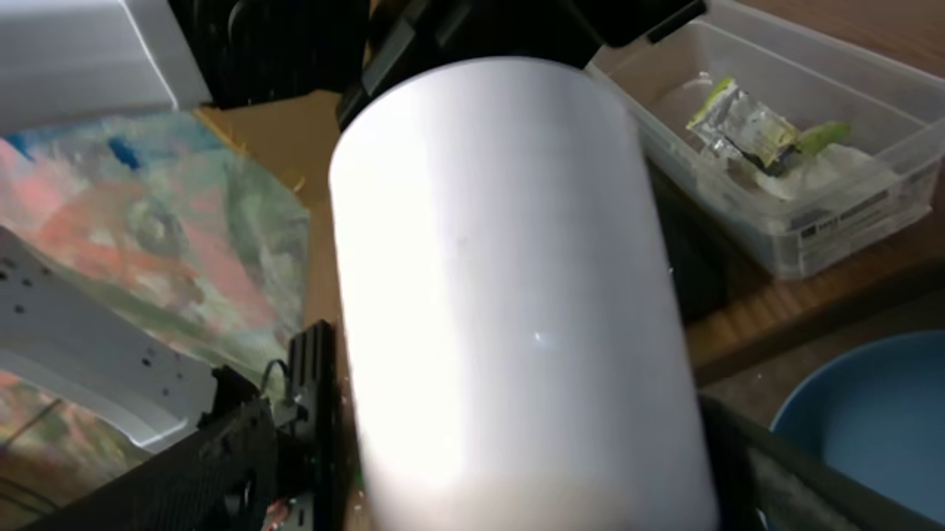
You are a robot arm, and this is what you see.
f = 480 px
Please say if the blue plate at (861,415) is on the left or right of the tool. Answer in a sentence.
The side of the gripper that the blue plate is on is the right.
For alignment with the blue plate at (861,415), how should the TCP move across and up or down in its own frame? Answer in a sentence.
To line the gripper up with the blue plate at (861,415) in its own frame, it should move 229 millimetres to the right and 125 millimetres down.
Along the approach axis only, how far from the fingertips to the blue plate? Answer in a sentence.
The forward offset of the blue plate from the gripper's fingertips along the gripper's axis is 145 millimetres.
